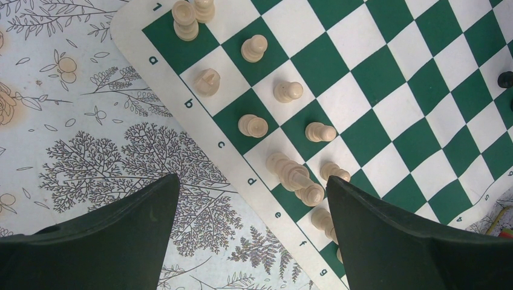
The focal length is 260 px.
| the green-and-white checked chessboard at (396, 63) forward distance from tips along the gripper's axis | 11 cm |
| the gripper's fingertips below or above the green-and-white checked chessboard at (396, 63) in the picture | below |
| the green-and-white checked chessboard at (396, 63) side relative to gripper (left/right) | right |
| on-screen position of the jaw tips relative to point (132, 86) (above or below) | below |
